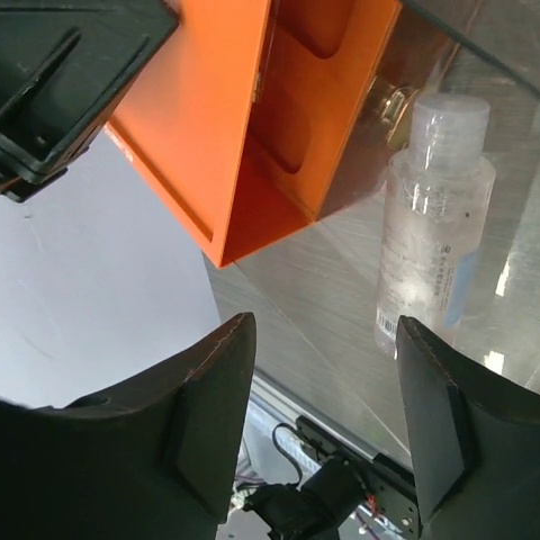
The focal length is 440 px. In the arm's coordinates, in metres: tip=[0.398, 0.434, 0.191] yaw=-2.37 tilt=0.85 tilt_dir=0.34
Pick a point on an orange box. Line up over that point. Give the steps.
Orange box: at (291, 51)
Where the gripper would land: (538, 195)
Offset right in the picture: about -0.112 m
Offset up in the picture: about 0.070 m
Picture right, in the arm's axes = (cos(yaw), sin(yaw)) = (cos(-2.37), sin(-2.37)) = (-0.717, -0.697)
Picture up, in the arm's axes = (-sin(yaw), cos(yaw)) = (0.697, -0.717)
Move = offset right * picture right + offset up * picture up = -0.112 * (-0.717, -0.697) + 0.070 * (0.697, -0.717) = (0.129, 0.028) m
New position = tip + move = (0.398, 0.434) + (0.129, 0.028) = (0.527, 0.462) m
Distance to move = sqrt(0.129^2 + 0.028^2) = 0.132 m
Lined up to begin with (within 0.02 m)? 0.132 >= 0.02, so no
